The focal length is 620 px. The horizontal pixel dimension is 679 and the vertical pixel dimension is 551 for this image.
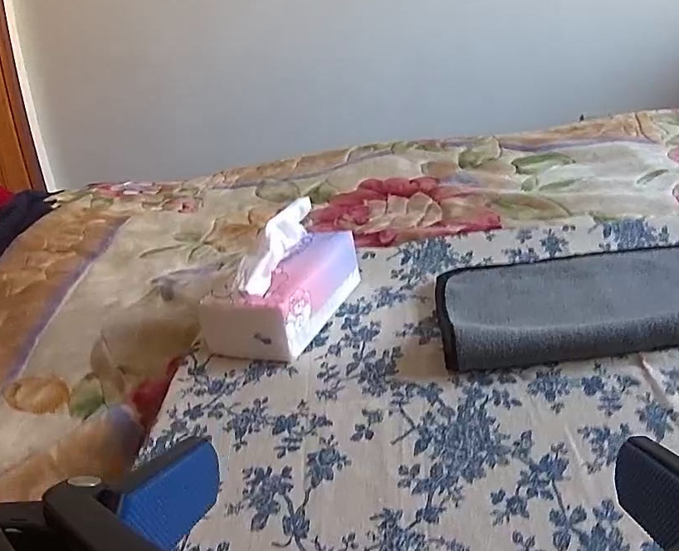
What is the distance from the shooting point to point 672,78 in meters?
1.653

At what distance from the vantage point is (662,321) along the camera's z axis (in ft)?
1.426

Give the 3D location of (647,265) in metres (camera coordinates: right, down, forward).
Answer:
(0.301, -0.011, 0.556)

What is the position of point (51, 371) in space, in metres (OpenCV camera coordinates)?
(-0.313, 0.099, 0.609)

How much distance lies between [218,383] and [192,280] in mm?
274

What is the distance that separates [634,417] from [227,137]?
1.712 m

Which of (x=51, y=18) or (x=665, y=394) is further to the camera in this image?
(x=51, y=18)

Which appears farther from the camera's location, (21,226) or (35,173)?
(35,173)

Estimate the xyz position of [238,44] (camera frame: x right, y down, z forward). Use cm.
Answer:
(-31.9, -69.7, 177.0)

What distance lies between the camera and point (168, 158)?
195.9 cm

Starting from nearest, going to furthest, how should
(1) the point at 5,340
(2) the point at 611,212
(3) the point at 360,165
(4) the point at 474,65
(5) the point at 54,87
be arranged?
(1) the point at 5,340 → (2) the point at 611,212 → (3) the point at 360,165 → (4) the point at 474,65 → (5) the point at 54,87

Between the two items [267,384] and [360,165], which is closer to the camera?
[267,384]

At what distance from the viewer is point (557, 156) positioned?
965 millimetres

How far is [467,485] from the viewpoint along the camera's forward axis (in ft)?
1.166

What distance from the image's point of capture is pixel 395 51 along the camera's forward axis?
1.739m

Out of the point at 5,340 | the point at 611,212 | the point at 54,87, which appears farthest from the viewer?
the point at 54,87

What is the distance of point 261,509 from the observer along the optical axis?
0.369 metres

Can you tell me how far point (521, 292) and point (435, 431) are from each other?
198 millimetres

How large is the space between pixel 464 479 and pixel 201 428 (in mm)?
208

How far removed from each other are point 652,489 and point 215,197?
99.1cm

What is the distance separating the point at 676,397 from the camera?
386 mm

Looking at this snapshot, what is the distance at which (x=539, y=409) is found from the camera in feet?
1.341

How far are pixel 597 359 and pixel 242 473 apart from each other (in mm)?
278
